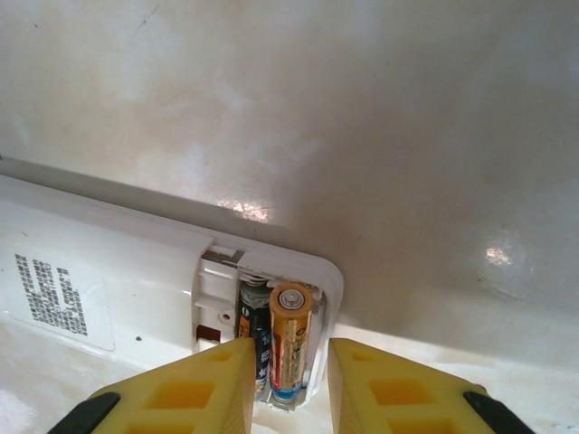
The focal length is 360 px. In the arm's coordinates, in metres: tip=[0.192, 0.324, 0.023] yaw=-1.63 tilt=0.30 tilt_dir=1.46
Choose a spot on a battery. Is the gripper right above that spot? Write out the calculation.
Battery: pixel (290, 300)
Where the gripper would land: (292, 355)
Offset right in the image ≈ 0.001 m
Offset up in the image ≈ 0.019 m
Image right, in the arm's axes = (cos(yaw), sin(yaw)) = (cos(-1.63), sin(-1.63)) = (-0.059, -0.998)
Image up, in the arm's axes = (-sin(yaw), cos(yaw)) = (0.998, -0.059)
Move = offset right × image right + offset up × image up = 0.001 × (-0.059, -0.998) + 0.019 × (0.998, -0.059) = (0.019, -0.002) m
New position = tip + move = (0.192, 0.324) + (0.019, -0.002) = (0.211, 0.322) m
Length of the move = √(0.019² + (-0.002)²) = 0.019 m
Lined up (within 0.02 m)? 0.019 < 0.02, so yes
